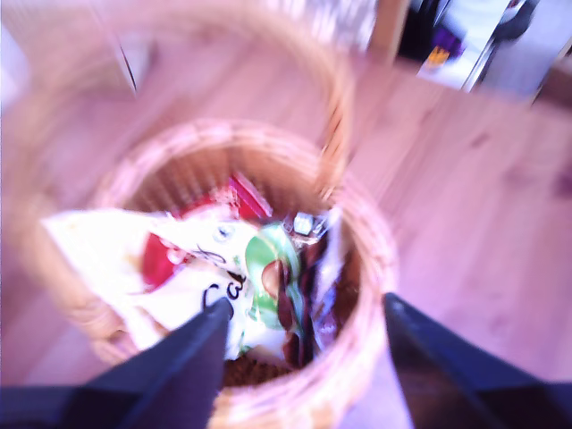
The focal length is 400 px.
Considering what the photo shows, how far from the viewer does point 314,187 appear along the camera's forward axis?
1.073 ft

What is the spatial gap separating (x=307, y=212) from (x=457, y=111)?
27.1 centimetres

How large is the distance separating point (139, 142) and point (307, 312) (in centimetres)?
34.4

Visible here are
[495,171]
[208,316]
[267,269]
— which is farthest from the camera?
[495,171]

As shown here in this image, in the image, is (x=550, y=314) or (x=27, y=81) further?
(x=27, y=81)

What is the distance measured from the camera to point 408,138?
0.481 meters

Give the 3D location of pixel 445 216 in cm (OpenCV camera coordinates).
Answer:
(16.1, -0.3, 42.6)

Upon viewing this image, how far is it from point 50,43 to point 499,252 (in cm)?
56.3

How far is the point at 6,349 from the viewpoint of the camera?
0.382 m

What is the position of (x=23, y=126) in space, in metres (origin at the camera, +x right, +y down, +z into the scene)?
(-0.352, -0.122, 0.532)

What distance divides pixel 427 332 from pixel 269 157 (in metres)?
0.264

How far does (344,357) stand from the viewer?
229mm

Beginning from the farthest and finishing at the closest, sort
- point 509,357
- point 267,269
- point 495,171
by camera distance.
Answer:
point 495,171 > point 509,357 > point 267,269

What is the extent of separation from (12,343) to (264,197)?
277 millimetres

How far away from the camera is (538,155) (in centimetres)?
45.8

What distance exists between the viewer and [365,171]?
461 millimetres

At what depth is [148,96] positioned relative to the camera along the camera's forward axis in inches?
21.47

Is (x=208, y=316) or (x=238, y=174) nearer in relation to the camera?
(x=208, y=316)

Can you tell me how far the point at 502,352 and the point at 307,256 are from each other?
20.3 centimetres

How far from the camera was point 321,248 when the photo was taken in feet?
0.991

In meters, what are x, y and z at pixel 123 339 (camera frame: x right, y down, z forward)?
(-0.118, 0.084, 0.284)

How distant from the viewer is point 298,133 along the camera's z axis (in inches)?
19.49

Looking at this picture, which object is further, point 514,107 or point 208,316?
point 514,107
